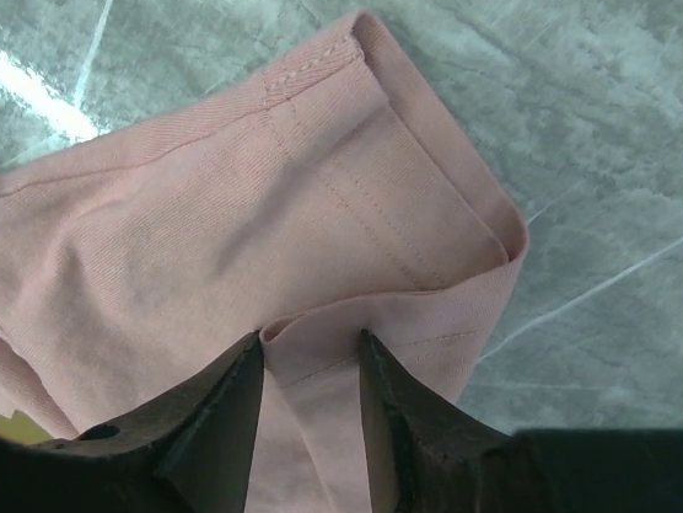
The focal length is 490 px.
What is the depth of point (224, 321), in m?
0.143
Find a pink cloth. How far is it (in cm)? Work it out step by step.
Pixel: (312, 206)
Edges: (22, 168), (468, 375)
Apparent span = √((468 − 22)² + (375 − 168)²) = 492 px
Actual span ≈ 13.5 cm
Distance = focal length × actual span / apparent span = 490 × 13.5 / 492 = 13.4 cm
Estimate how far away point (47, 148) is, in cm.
12.4
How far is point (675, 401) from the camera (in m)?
0.162
